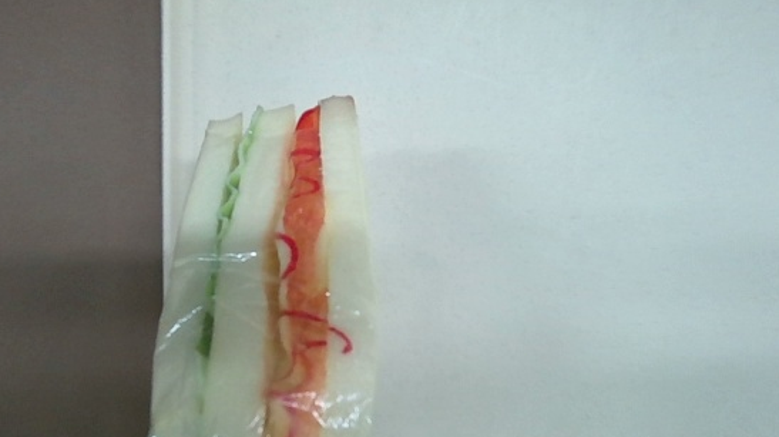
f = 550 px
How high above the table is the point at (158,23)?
0.0 in
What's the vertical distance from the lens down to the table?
10.4 in
